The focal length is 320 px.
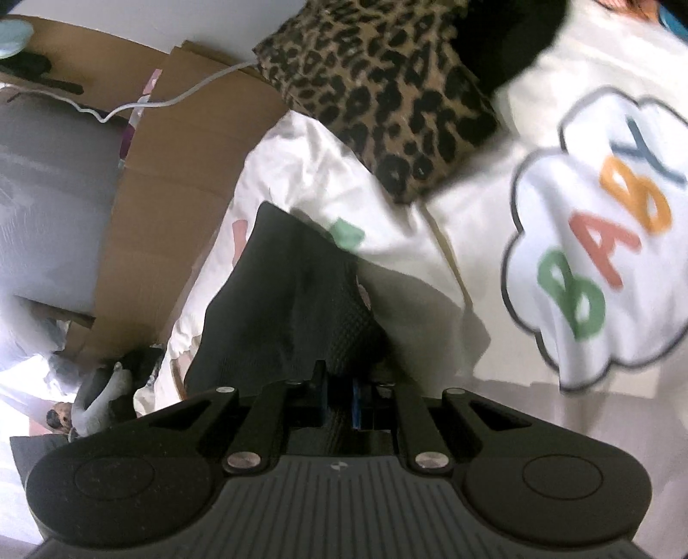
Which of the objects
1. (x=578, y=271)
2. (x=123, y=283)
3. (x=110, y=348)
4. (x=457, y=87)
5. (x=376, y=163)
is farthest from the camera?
(x=110, y=348)

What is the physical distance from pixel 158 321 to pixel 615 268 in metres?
0.930

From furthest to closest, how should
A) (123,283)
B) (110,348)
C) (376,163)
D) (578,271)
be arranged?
(110,348)
(123,283)
(376,163)
(578,271)

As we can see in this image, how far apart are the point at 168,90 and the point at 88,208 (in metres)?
0.361

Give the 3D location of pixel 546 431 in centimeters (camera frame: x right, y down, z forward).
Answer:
(4.9, 3.3, 5.9)

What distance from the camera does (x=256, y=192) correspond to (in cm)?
41.8

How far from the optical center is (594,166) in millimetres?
122

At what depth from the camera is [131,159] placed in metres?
0.412

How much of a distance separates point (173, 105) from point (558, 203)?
0.482 metres

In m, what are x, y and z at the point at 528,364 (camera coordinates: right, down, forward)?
(0.096, 0.038, 0.141)

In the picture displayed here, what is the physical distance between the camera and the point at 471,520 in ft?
0.129

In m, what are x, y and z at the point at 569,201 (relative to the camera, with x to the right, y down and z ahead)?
(0.123, -0.048, 0.134)

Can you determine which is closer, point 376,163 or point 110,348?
point 376,163

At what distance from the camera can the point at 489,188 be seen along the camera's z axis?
6.73 inches

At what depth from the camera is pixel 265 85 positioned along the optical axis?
1.289 feet

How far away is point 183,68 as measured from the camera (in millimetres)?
321

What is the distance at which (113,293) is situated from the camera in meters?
0.650

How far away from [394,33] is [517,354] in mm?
226

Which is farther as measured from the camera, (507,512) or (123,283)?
(123,283)

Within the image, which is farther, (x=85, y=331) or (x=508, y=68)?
(x=85, y=331)

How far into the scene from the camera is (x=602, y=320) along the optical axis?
0.113 m

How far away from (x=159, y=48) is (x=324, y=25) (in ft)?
0.908

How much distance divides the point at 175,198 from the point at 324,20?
417mm
